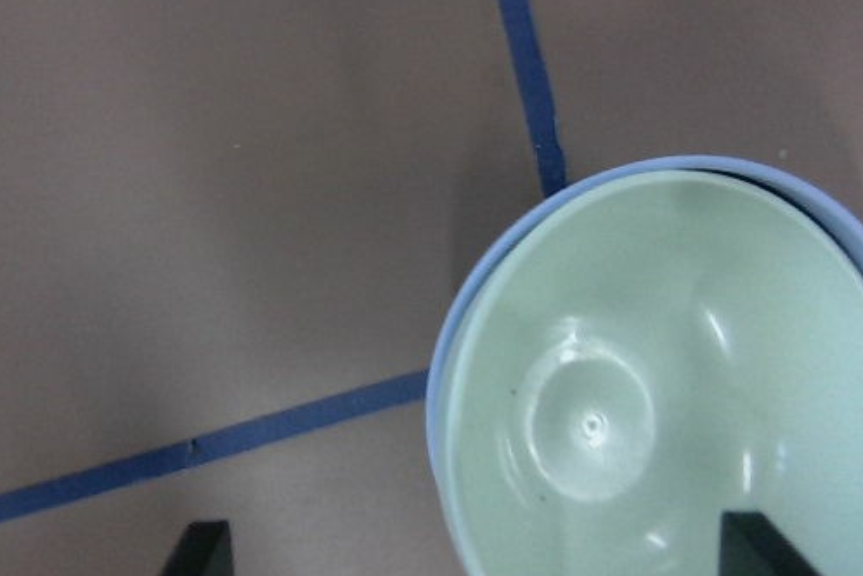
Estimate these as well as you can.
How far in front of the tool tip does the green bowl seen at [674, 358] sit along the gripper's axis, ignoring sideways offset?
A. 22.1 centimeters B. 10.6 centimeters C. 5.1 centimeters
B

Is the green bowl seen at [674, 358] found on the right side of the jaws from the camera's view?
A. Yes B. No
A

